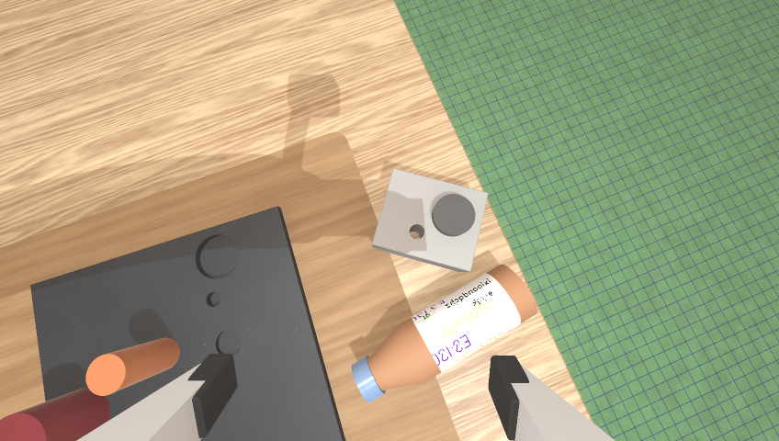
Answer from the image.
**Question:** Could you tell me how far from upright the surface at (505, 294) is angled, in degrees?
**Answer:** 75 deg.

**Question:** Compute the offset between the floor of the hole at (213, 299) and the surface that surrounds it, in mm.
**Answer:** 7 millimetres.

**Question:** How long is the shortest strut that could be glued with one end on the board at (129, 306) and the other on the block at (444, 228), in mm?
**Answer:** 70 millimetres.

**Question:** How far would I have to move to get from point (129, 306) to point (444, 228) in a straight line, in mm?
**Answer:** 270 millimetres.

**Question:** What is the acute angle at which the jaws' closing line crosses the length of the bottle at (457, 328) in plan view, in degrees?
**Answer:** 30 deg.

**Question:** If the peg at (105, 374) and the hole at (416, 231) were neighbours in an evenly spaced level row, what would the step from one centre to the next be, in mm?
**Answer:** 228 millimetres.

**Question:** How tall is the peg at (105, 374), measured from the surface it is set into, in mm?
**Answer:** 53 millimetres.

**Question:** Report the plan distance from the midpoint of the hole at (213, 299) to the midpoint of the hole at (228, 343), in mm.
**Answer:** 39 millimetres.

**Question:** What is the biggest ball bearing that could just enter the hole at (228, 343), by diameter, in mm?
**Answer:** 22 millimetres.

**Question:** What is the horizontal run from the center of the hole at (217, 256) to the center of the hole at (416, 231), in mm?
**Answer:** 171 millimetres.

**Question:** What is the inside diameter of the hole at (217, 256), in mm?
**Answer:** 39 millimetres.

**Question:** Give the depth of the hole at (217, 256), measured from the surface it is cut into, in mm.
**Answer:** 7 millimetres.

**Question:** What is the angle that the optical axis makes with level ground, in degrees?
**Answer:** 80 deg.

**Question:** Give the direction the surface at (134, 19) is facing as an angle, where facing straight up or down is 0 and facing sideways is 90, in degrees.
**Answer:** 0 deg.

